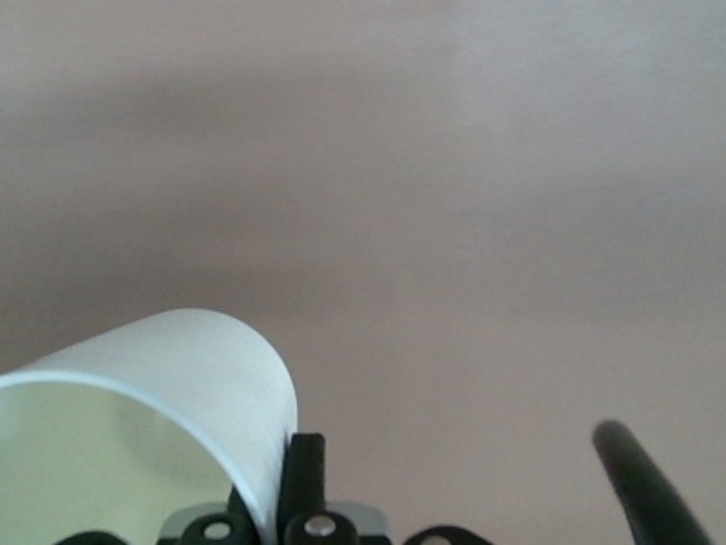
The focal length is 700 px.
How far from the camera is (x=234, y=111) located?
332 mm

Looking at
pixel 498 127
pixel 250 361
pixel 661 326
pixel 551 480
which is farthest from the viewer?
pixel 551 480

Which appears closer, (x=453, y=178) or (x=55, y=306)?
(x=453, y=178)

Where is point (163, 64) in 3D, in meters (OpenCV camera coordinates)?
(-0.096, -0.100, 0.326)

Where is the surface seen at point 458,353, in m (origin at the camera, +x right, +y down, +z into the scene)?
(0.048, 0.041, 0.365)

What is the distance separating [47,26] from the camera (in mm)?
322

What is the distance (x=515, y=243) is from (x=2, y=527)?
0.259 m

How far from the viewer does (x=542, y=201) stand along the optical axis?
13.47 inches

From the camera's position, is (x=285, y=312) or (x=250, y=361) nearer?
(x=250, y=361)

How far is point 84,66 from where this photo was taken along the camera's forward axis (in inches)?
12.87

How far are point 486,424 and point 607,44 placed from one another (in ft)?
0.651

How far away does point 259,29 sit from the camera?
32.1 cm

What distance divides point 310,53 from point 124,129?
9.9 cm

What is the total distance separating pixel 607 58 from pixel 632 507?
250 millimetres

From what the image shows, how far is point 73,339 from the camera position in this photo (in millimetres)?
366

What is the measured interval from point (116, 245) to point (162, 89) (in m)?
0.083

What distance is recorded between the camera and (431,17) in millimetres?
318

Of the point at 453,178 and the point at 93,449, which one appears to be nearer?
the point at 93,449

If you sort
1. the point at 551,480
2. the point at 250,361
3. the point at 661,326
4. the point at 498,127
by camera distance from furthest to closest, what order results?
the point at 551,480, the point at 661,326, the point at 498,127, the point at 250,361

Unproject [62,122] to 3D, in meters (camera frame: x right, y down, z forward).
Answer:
(-0.149, -0.074, 0.335)

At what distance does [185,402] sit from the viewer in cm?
12.6

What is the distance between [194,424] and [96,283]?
0.260 meters

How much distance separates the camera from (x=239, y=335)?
7.28 inches
